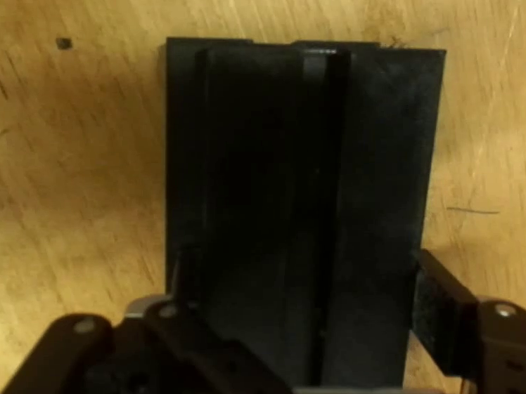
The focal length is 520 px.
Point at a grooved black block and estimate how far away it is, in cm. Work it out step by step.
Position in the image: (301, 119)
Edges: (167, 209), (423, 216)
Span in pixels = sqrt((423 - 167)**2 + (216 - 209)**2) = 256 px
Actual span ~ 7.4 cm
Depth = focal length * actual span / span in pixels = 520 * 7.4 / 256 = 15.0 cm
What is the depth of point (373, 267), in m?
0.15
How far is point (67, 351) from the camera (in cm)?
10.5
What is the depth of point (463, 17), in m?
0.17
